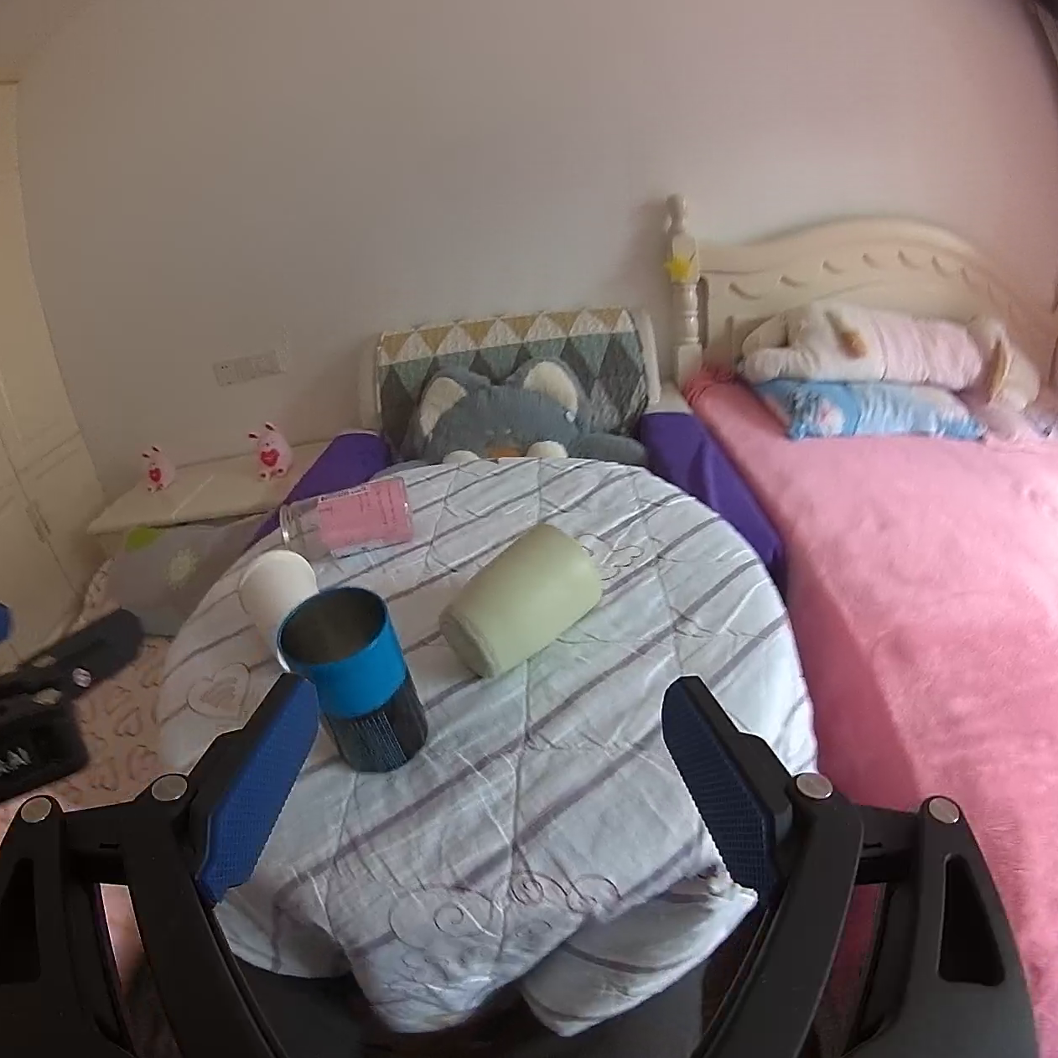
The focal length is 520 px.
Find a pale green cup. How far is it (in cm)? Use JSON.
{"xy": [521, 599], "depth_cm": 35.5}
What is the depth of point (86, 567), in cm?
170.5
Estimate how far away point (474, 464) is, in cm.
68.5
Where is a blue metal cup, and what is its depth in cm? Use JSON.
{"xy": [355, 676], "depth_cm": 26.2}
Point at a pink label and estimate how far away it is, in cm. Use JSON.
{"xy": [347, 516], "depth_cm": 50.8}
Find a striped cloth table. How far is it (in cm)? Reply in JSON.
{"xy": [565, 779], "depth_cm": 28.7}
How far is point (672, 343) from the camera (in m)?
1.28
